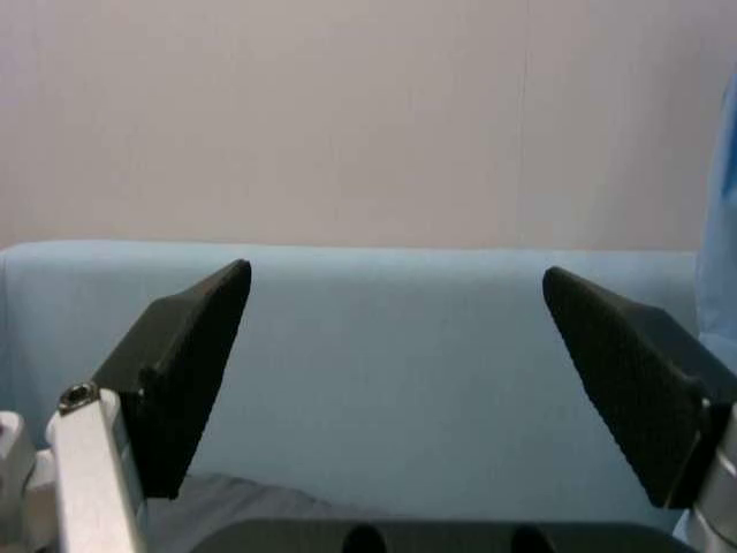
**Of the spot at (177, 148) and the spot at (646, 454), which lies nearer to the camera? Reply in plain English.**
The spot at (646, 454) is the nearer one.

**More than 1000 mm between the camera and the spot at (344, 165)?**
No

**Camera distance of the spot at (264, 233)? Measure in millimeters. Reply in plain English.**
Close to 843 mm.

